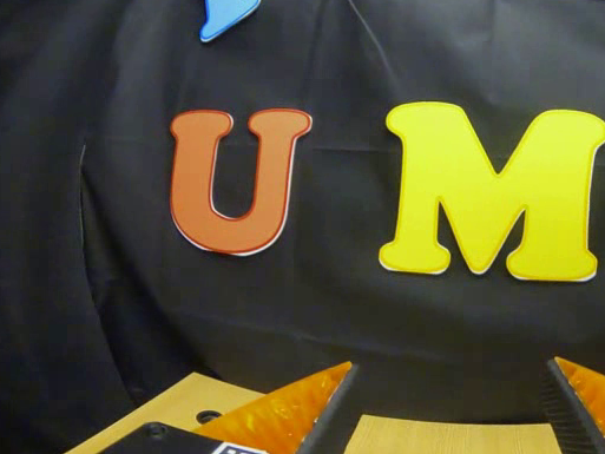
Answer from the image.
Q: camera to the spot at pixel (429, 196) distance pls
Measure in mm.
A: 522
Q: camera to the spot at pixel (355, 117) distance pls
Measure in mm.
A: 561
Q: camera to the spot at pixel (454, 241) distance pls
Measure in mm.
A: 515
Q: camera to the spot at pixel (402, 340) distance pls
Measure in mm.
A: 564
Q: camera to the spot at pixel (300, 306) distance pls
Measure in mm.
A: 633
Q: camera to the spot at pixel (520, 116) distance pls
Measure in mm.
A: 455
